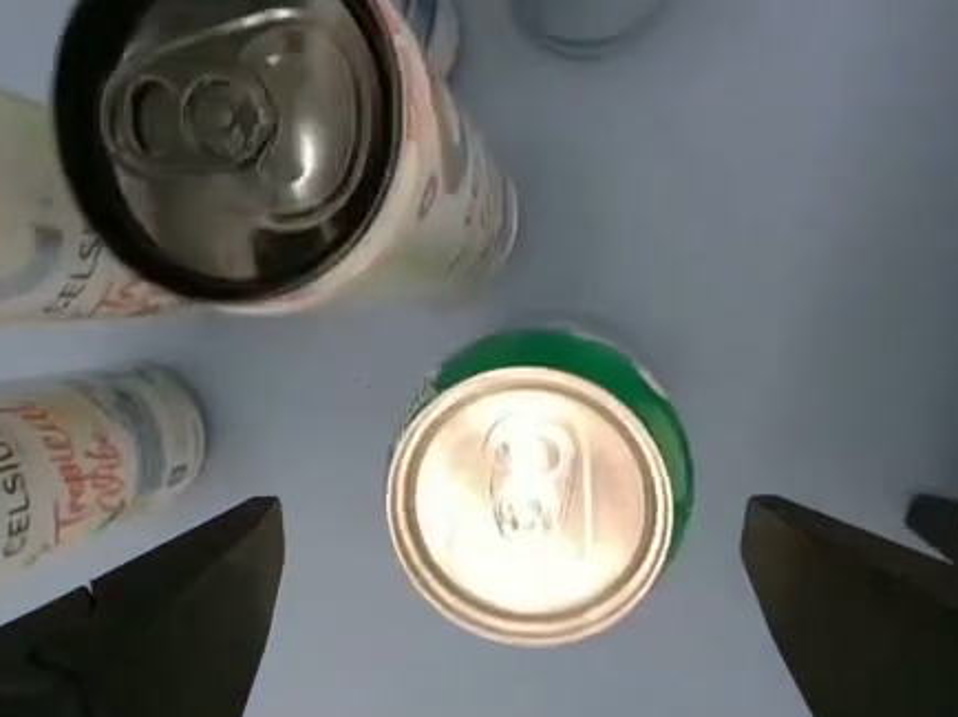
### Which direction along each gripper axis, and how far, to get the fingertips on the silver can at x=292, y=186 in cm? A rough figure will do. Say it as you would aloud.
left: three centimetres, then up: five centimetres, then forward: zero centimetres

